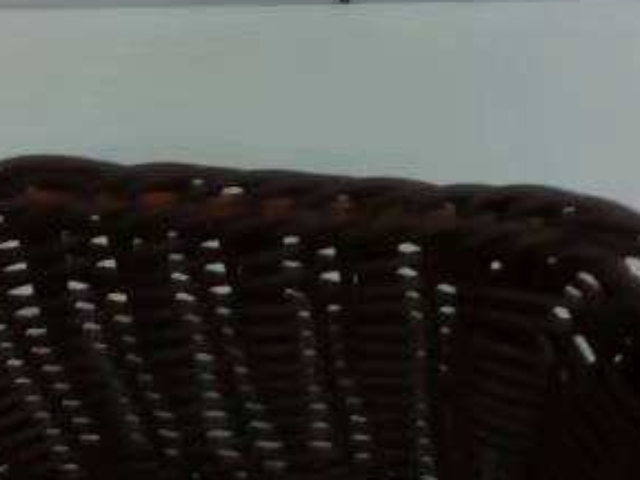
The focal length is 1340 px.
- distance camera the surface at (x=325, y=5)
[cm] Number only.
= 46.9
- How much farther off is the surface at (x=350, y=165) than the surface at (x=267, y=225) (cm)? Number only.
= 15.7
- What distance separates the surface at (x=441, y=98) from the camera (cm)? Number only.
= 42.8
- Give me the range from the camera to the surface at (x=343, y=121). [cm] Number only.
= 43.2
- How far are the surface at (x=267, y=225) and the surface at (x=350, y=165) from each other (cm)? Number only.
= 16.0
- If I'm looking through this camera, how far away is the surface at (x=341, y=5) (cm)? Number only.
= 46.6
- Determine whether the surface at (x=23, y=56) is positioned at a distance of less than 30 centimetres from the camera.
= No.
